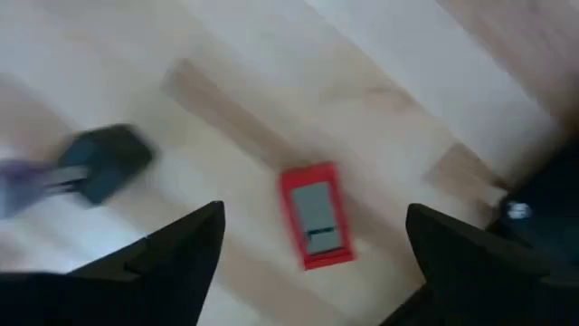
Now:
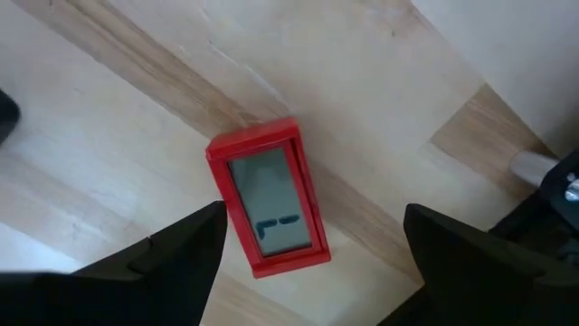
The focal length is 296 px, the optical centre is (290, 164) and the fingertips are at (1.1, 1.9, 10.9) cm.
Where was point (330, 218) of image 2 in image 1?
[356, 231]
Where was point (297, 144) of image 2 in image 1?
[336, 180]
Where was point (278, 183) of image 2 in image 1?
[321, 205]
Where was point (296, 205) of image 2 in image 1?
[333, 220]
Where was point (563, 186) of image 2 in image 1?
[508, 208]
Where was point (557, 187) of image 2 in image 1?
[504, 210]
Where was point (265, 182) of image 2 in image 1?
[313, 204]
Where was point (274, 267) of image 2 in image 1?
[316, 263]
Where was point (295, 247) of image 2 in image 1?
[330, 249]
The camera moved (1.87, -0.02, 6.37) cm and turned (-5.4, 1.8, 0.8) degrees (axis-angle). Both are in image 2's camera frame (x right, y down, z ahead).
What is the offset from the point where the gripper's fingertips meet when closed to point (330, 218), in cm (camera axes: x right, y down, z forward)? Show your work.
In image 1: (356, 231)
Lens distortion: small
Corrected for the turn = (356, 231) rotated by (5.4, -1.8, -0.8) degrees = (346, 201)
Parallax in y = 201 − 218 = -17 px
Pixels from centre = 201 − 164 = 37 px
Depth = (focal length × move down − pixels from centre × move ahead) ÷ parallax = (296 × (-0.02) − 37 × 6.37) ÷ (-17) = (-5.92 − 235.69) ÷ (-17) = -241.61 ÷ (-17) = 14.2 cm
Right of the camera = (x − centre x) × depth ÷ focal length = (330 − 290) × 14.2 ÷ 296 = 1.9 cm
Down from the camera = (y − centre y) × depth ÷ focal length = (218 − 164) × 14.2 ÷ 296 = 2.6 cm
From the fingertips = (right, down, depth) − fingertips = (1.9, 2.6, 14.2) − (1.1, 1.9, 10.9) = (0.8, 0.7, 3.3) cm
Is that point where the fingertips would close? no
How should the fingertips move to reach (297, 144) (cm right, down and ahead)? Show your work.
In image 1: (336, 180)
Lens distortion: small
Corrected for the turn = (336, 180) rotated by (5.4, -1.8, -0.8) degrees = (327, 151)
Parallax in x = 327 − 297 = 30 px
Pixels from centre = 327 − 290 = 37 px
Depth = (focal length × move right − pixels from centre × move ahead) ÷ parallax = (296 × 1.87 − 37 × 6.37) ÷ 30 = (553.52 − 235.69) ÷ 30 = 317.83 ÷ 30 = 10.6 cm
Right of the camera = (x − centre x) × depth ÷ focal length = (297 − 290) × 10.6 ÷ 296 = 0.3 cm
Down from the camera = (y − centre y) × depth ÷ focal length = (144 − 164) × 10.6 ÷ 296 = -0.7 cm
From the fingertips = (right, down, depth) − fingertips = (0.3, -0.7, 10.6) − (1.1, 1.9, 10.9) = (-0.8, -2.6, -0.3) cm
Is that point where the fingertips would close? no
